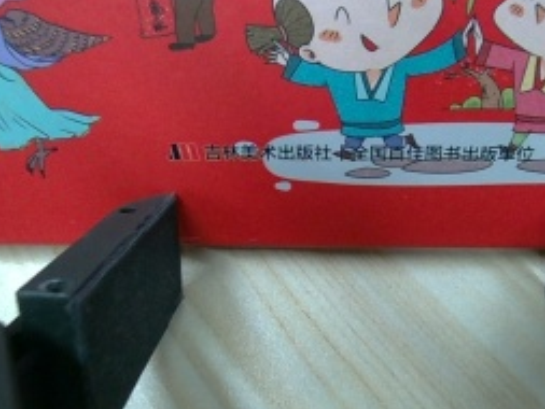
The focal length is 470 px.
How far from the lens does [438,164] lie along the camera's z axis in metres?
0.081

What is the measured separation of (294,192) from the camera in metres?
0.086

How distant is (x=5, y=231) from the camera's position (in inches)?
3.81

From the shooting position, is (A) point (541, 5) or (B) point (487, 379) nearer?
(A) point (541, 5)

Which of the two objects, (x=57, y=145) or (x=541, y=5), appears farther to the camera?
(x=57, y=145)

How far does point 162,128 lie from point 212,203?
0.016 meters

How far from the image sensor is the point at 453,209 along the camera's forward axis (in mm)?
84

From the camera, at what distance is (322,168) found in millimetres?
84

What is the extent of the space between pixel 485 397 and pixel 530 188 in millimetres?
42

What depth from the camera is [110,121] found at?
85 mm

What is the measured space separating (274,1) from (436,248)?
0.063m

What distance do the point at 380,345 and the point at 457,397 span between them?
1.7cm

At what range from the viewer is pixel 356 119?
7.9cm

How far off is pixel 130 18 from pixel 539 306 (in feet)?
0.318

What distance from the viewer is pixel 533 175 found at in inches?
3.12

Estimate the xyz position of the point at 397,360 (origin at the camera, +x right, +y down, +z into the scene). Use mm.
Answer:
(25, 31, 93)

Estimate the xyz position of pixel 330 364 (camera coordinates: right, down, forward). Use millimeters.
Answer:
(12, 32, 94)

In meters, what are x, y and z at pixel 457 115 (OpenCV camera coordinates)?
(0.032, -0.015, 0.077)

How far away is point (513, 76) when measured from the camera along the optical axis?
7.3 cm

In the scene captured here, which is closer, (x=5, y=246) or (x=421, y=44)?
(x=421, y=44)

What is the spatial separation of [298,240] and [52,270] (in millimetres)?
47
